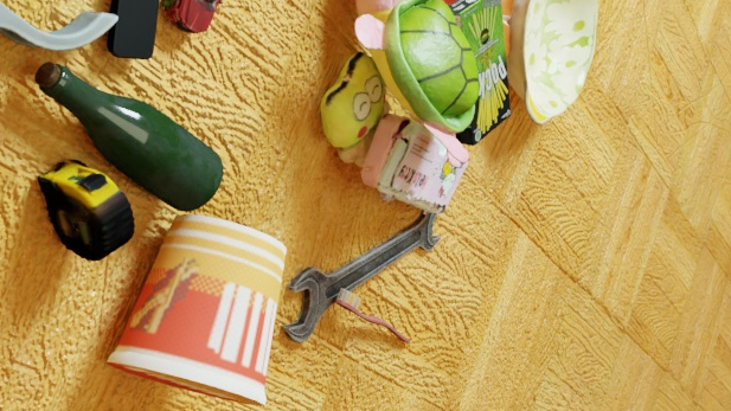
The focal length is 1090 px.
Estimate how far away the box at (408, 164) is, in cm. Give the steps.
Edges: (368, 148), (459, 182)
Real size ≈ 9.7 cm
Apparent size = √((459 − 368)² + (182 − 148)²) = 97 px
Distance = focal length × real size ÷ apparent size = 1090 × 9.7 ÷ 97 = 109.0 cm
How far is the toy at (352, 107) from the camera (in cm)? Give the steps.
Edges: (371, 58), (332, 147)
Real size ≈ 9.2 cm
Apparent size = √((371 − 332)² + (147 − 58)²) = 97 px
Distance = focal length × real size ÷ apparent size = 1090 × 9.2 ÷ 97 = 103.4 cm
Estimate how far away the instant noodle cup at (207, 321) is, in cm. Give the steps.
Edges: (228, 221), (184, 388)
Real size ≈ 13.5 cm
Apparent size = √((228 − 184)² + (388 − 221)²) = 173 px
Distance = focal length × real size ÷ apparent size = 1090 × 13.5 ÷ 173 = 85.1 cm
